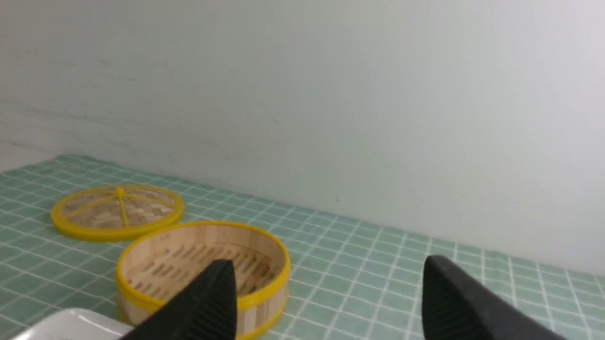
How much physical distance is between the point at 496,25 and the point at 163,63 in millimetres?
669

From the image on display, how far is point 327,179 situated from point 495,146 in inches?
12.93

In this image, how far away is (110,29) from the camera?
95.7 centimetres

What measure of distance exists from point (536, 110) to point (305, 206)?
48.1 centimetres

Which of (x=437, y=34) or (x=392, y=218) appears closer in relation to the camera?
(x=437, y=34)

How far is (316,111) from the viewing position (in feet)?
2.814

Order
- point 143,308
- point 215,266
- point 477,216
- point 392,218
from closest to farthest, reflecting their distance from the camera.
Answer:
point 215,266 → point 143,308 → point 477,216 → point 392,218

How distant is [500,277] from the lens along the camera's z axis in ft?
2.405

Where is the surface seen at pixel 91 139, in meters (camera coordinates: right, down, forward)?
(-0.557, -0.097, 1.090)

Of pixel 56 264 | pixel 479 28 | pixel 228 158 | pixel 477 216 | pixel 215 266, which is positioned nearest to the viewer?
pixel 215 266

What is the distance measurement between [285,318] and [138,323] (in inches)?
7.23

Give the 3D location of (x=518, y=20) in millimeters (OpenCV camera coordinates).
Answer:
(329, -251, 686)

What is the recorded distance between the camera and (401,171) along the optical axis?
2.758 ft

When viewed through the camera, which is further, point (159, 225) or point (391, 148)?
point (391, 148)

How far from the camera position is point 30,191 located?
0.878 metres

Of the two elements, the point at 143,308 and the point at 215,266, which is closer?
the point at 215,266

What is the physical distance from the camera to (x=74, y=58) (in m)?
1.019

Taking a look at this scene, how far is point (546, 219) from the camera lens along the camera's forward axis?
77.6 centimetres

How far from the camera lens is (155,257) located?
0.630 meters

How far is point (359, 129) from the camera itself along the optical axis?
840 mm

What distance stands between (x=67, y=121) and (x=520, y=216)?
107.1 centimetres

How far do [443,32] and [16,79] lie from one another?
1.057 meters

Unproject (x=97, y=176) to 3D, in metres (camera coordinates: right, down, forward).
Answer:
(-0.496, -0.004, 0.996)
